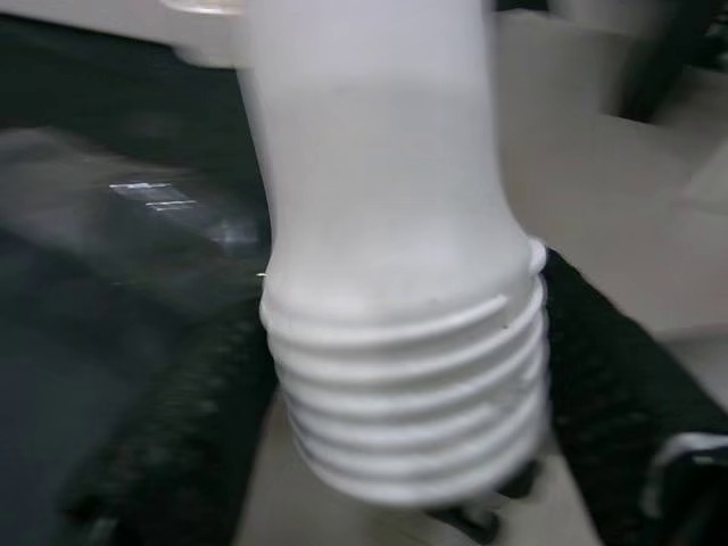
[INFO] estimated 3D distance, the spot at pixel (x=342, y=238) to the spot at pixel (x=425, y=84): 0.025 meters
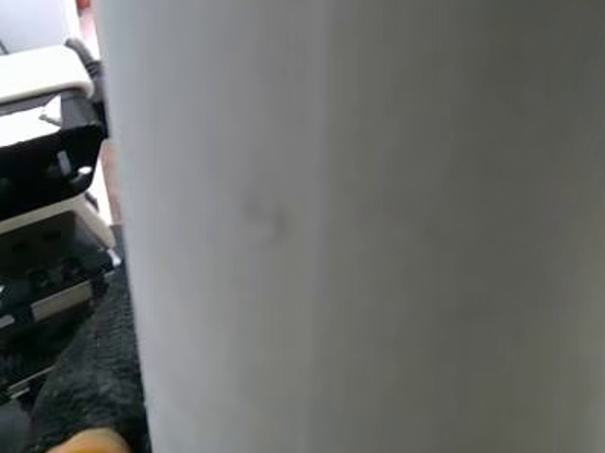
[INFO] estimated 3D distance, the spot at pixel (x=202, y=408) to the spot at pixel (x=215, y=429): 0.003 meters
